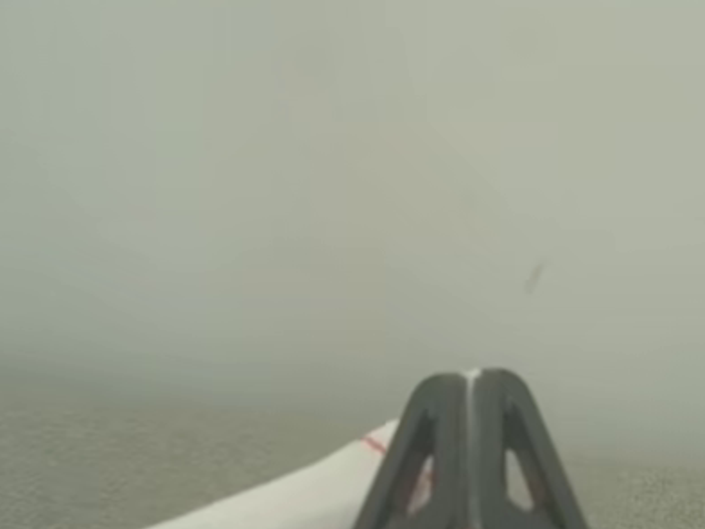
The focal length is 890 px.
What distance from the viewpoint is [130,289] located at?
1.759 ft

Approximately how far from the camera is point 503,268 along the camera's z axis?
0.44m

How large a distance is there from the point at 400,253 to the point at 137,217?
0.501ft

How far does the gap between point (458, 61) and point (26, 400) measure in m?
0.23

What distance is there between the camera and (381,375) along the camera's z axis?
0.49m

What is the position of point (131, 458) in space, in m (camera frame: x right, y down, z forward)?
(-0.076, 0.068, 0.316)

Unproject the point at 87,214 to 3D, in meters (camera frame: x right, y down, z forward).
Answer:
(-0.145, -0.026, 0.527)

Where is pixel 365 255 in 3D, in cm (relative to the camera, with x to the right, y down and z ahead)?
(0.7, -0.4, 46.8)

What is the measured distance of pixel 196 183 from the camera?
491 millimetres

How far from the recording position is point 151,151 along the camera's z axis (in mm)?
494

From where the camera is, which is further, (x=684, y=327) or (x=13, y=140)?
(x=13, y=140)

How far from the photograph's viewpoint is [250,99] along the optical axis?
0.46 m

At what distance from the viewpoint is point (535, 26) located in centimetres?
39.0

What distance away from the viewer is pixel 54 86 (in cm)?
50.1

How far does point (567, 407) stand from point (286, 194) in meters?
0.18

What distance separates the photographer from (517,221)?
1.402 ft

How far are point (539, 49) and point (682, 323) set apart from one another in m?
0.15

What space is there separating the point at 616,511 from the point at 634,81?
0.20m

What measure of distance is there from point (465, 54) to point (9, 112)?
0.26 metres
